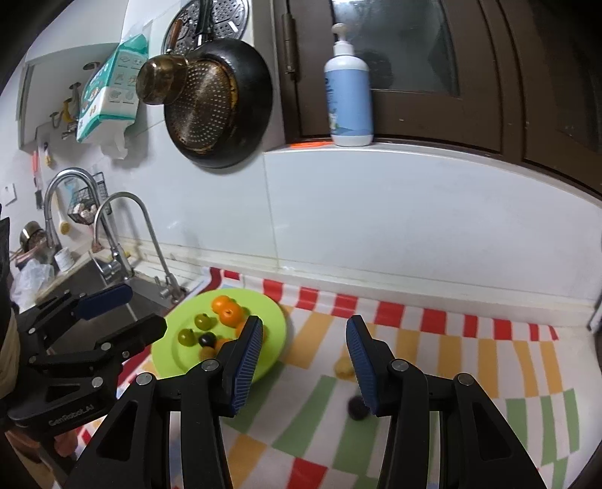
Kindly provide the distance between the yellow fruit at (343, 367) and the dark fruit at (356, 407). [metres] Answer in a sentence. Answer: Measured point to point, the yellow fruit at (343, 367) and the dark fruit at (356, 407) are 0.063 metres apart.
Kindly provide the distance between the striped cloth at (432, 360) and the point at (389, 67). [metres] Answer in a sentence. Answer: Measured point to point, the striped cloth at (432, 360) and the point at (389, 67) are 0.433 metres apart.
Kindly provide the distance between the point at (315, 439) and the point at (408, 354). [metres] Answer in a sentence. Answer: Measured point to point, the point at (315, 439) and the point at (408, 354) are 0.167 metres apart.
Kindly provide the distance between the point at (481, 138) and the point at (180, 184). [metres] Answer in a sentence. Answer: Measured point to point, the point at (481, 138) and the point at (180, 184) are 0.547 metres apart.
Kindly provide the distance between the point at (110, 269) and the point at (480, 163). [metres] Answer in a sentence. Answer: Measured point to point, the point at (110, 269) and the point at (480, 163) are 0.821 metres apart.
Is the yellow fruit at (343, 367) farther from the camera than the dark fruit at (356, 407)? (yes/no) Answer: Yes.
